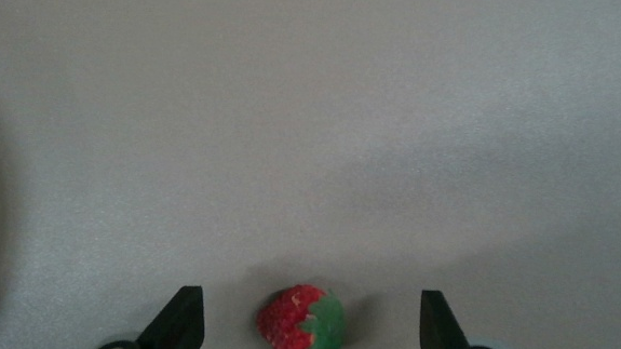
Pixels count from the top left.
Operator: how much do we translate the arm in the plane normal to the approach direction to target the small red strawberry near <300, 325>
Roughly is fine.
Robot: 4mm left / 3mm down.
